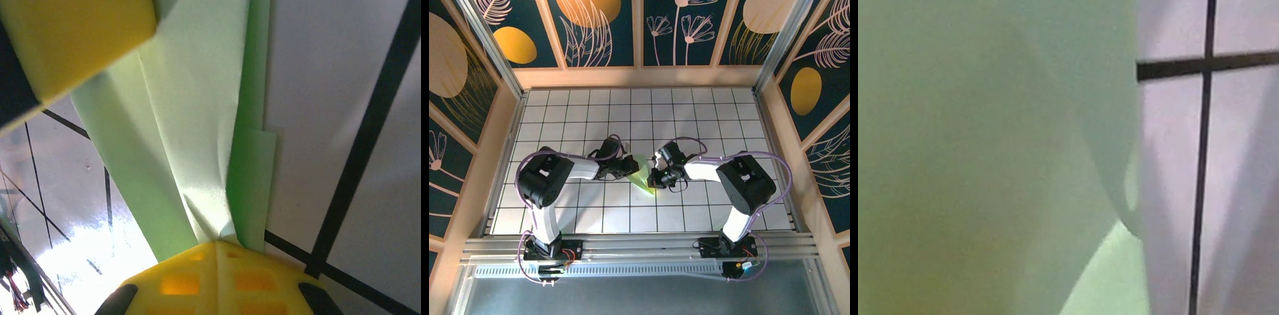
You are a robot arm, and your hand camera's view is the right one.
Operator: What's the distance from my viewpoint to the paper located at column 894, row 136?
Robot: 7.2 centimeters.
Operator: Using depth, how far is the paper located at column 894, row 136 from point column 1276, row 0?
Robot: 11.8 centimeters.
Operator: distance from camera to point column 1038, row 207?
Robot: 9.4 centimeters.
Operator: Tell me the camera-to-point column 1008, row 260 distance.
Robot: 9.1 centimeters.
